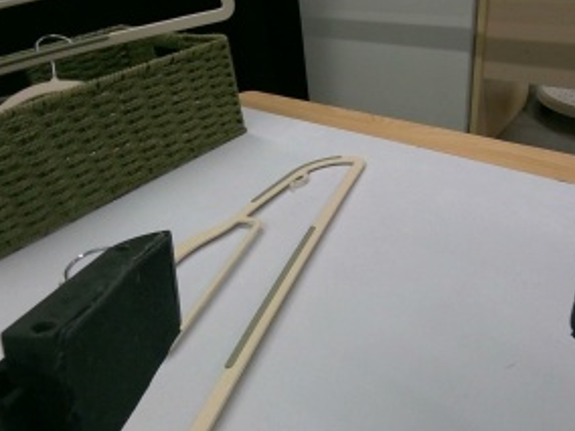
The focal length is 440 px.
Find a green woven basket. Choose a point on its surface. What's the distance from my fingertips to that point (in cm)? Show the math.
Where the fingertips would meet: at (369, 254), depth: about 11.2 cm
Green woven basket: at (19, 170), depth: about 38.8 cm
Forward = object depth - fingertip depth = 38.8 - 11.2 = 27.6 cm
Right of the fingertips: about -28.9 cm
Down from the fingertips: about -5.3 cm
Total distance = sqrt(forward^2 + right^2 + down^2) = sqrt(27.6^2 + (-28.9)^2 + (-5.3)^2) = 40.3 cm
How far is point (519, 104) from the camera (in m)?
1.87
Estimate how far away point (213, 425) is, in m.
0.24
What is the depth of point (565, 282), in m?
0.30
